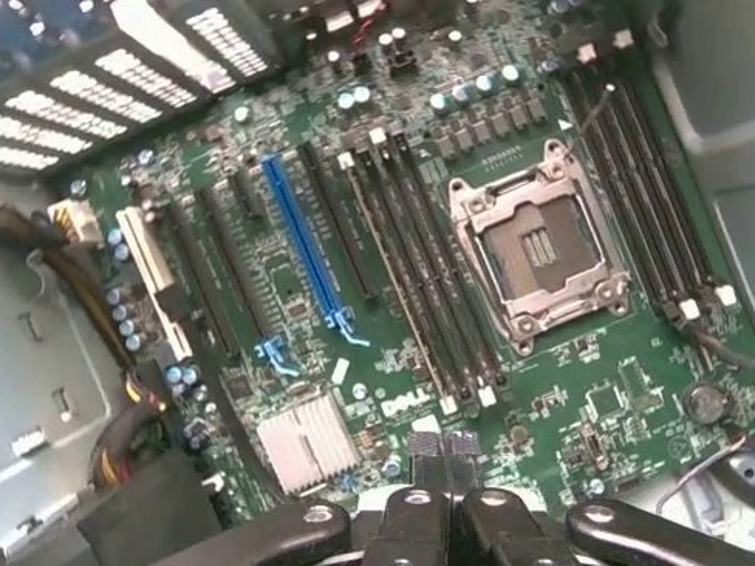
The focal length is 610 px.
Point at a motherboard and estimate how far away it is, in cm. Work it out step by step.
Location: (443, 229)
Endpoints: (181, 430), (681, 150)
Span in the image = sqrt((681 - 181)^2 + (430 - 150)^2) = 573 px
Real span: about 31.0 cm
Distance from the camera = focal length * real span / span in the image = 610 * 31.0 / 573 = 33.0 cm
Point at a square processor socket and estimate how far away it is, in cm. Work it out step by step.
Location: (532, 234)
Endpoints: (509, 175), (569, 320)
Span in the image = sqrt((569 - 509)^2 + (320 - 175)^2) = 157 px
Real span: about 8.5 cm
Distance from the camera = focal length * real span / span in the image = 610 * 8.5 / 157 = 33.0 cm
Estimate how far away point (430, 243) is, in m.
0.332
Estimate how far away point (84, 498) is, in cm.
26.1
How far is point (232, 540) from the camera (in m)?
0.092
